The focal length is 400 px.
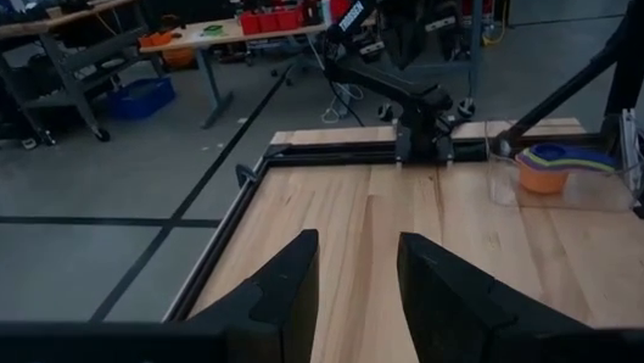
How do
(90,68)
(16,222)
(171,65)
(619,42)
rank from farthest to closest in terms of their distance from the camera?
(171,65) → (90,68) → (16,222) → (619,42)

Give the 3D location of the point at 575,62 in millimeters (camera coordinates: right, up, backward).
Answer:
(2247, 1052, -3428)

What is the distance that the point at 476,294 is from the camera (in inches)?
2.68

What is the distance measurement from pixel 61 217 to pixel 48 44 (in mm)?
1585

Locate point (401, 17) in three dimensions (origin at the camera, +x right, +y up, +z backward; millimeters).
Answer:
(134, 276, -661)

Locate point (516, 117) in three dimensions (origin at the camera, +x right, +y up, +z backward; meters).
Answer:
(1.375, 0.451, -2.746)

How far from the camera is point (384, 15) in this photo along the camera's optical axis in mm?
677

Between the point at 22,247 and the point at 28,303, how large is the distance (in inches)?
22.73

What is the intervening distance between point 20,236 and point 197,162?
118.8 centimetres

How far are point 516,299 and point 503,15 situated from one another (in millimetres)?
5104

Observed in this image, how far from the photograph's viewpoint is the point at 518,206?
2.323ft

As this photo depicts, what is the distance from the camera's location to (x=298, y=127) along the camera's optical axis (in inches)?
127.04

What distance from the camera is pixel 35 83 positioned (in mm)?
3558

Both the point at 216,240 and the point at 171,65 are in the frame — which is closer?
the point at 216,240

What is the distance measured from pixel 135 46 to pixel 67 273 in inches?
109.15

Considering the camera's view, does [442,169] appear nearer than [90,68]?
Yes

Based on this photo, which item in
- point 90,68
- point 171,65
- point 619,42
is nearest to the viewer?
point 619,42

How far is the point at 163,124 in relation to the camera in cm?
372.4

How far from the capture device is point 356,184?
0.845 meters

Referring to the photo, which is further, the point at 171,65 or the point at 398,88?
the point at 171,65

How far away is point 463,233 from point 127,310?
1.702 meters

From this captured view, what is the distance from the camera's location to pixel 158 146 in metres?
3.313

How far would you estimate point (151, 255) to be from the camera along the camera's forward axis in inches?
83.92
